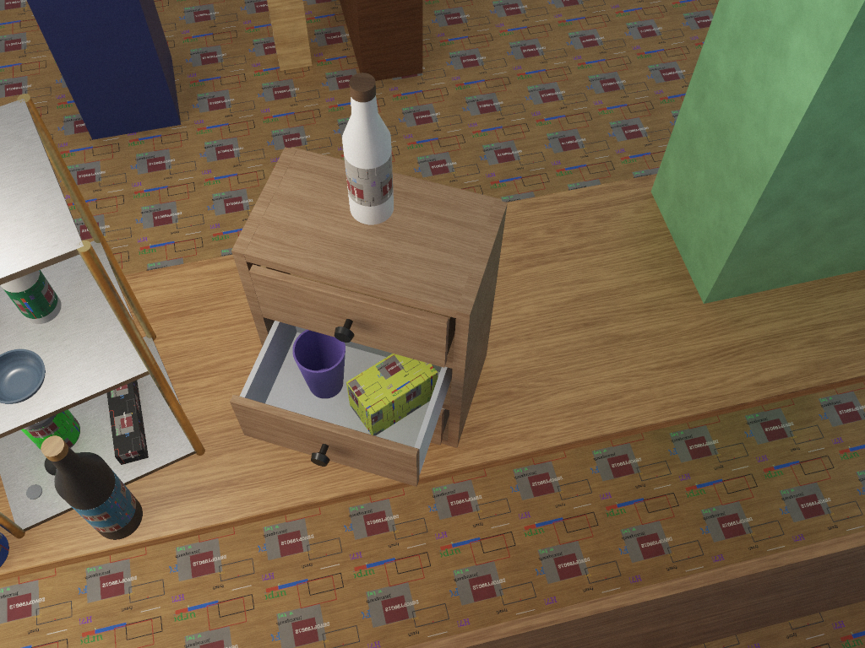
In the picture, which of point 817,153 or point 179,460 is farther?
point 179,460

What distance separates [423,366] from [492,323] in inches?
13.85

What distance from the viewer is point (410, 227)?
1.19 meters

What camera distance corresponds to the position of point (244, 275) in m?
1.21

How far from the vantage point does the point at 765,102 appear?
131.2cm

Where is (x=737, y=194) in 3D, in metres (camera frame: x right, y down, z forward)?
(0.501, -0.213, 1.451)

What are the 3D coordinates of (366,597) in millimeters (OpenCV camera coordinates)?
(-148, 612, 1968)

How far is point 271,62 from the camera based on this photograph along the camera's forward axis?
2.80 metres

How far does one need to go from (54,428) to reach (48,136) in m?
0.50

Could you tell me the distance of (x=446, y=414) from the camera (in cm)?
146.5

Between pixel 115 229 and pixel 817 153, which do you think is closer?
pixel 817 153

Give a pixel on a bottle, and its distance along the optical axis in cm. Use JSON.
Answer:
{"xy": [367, 155], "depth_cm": 107.1}

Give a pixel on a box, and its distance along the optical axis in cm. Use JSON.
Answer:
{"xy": [127, 423], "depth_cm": 147.0}

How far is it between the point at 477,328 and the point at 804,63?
575mm

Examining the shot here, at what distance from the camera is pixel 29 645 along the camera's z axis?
6.260 ft

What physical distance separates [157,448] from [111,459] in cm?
7.7

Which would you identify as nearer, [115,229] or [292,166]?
[292,166]

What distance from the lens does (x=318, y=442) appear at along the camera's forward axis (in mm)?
1266

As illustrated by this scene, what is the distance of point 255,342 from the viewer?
5.261 feet
